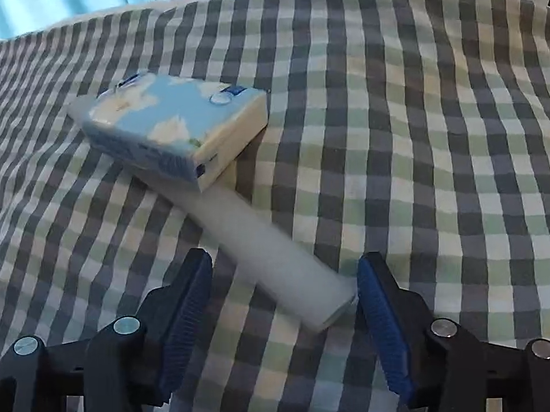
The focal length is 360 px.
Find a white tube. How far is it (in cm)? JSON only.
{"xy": [280, 258], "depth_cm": 11.9}
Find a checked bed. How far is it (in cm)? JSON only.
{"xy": [488, 137], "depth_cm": 13.5}
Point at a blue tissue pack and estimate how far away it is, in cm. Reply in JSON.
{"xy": [176, 131], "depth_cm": 13.0}
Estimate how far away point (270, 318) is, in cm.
11.3
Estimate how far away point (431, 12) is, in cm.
16.7
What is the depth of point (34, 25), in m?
0.706
